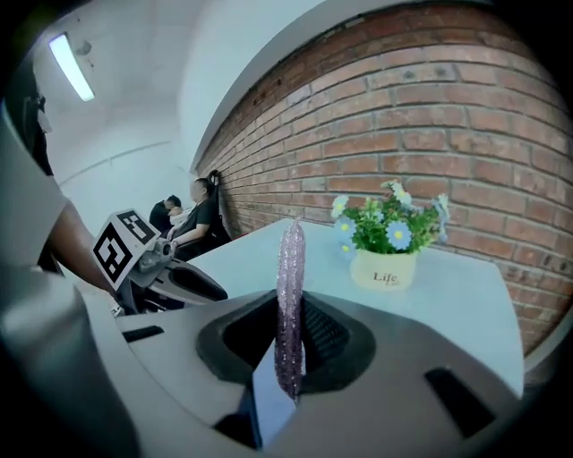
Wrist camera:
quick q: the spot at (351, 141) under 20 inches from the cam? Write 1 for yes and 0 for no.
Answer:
1
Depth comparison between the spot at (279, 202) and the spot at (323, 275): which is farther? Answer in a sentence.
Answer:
I'd go with the spot at (279, 202).
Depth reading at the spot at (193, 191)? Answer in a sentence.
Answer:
I'd say 45 inches.
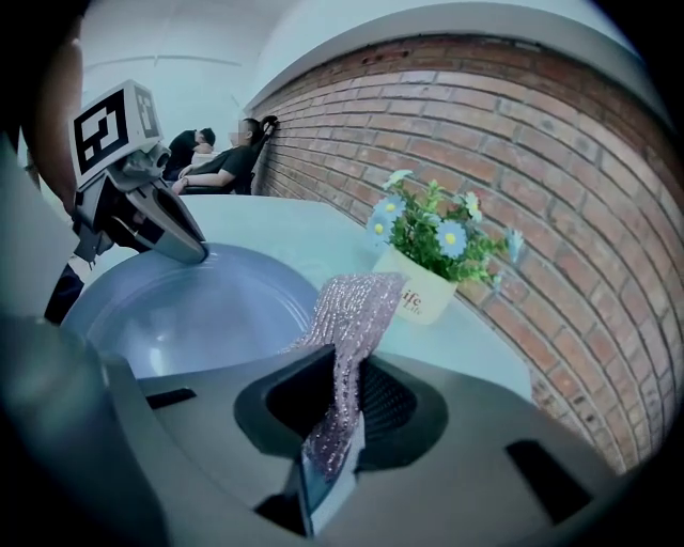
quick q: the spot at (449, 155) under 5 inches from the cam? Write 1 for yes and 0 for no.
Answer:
0
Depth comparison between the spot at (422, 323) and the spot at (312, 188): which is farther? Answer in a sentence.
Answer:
I'd go with the spot at (312, 188).
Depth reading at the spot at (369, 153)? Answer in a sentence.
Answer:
I'd say 18 inches.
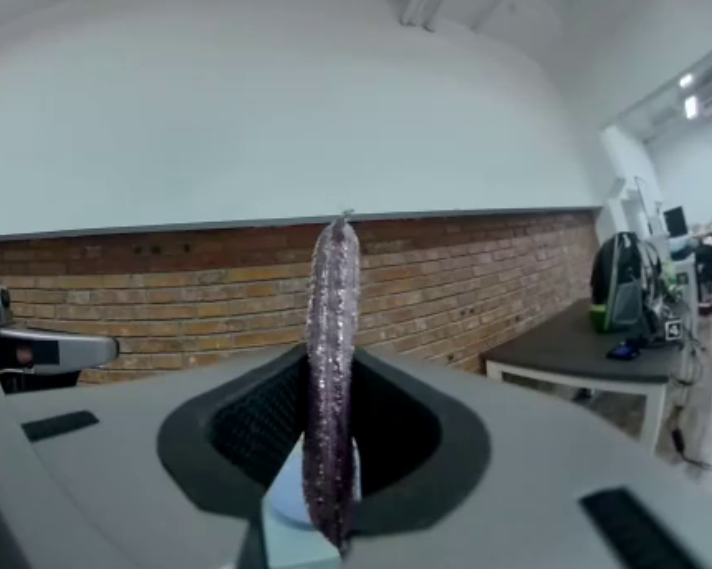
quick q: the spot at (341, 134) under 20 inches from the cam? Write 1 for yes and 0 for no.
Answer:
0
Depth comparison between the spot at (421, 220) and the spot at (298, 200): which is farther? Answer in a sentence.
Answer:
I'd go with the spot at (421, 220).
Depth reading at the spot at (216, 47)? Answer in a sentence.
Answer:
I'd say 26 inches.
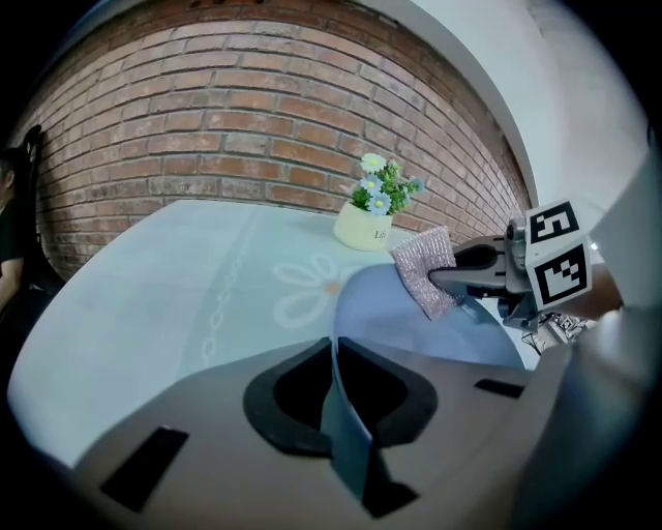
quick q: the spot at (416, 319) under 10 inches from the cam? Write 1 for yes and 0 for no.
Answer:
1
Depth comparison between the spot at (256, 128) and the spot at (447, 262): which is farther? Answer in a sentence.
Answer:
I'd go with the spot at (256, 128).
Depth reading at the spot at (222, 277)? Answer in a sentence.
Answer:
I'd say 6 inches.
